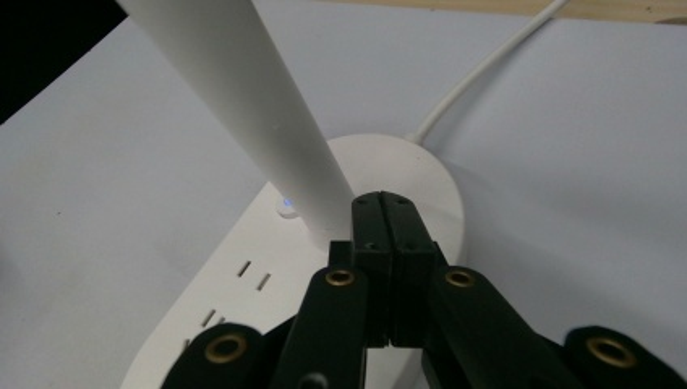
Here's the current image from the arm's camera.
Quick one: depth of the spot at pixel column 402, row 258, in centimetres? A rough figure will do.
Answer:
7 centimetres
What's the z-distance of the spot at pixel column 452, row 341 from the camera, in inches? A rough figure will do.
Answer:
2 inches
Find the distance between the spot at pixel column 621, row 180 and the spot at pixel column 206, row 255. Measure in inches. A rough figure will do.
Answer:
8 inches
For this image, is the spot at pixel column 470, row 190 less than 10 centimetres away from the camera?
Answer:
No
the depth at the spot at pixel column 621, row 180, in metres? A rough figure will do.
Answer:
0.15 metres
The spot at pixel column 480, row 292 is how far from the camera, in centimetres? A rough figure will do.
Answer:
6 centimetres
